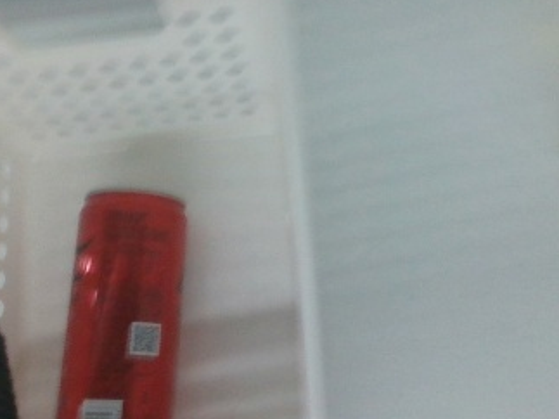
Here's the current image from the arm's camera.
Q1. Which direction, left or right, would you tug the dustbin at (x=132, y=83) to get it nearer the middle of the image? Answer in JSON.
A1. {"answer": "right"}

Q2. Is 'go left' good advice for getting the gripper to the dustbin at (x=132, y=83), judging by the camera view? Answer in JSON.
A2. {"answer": "yes"}

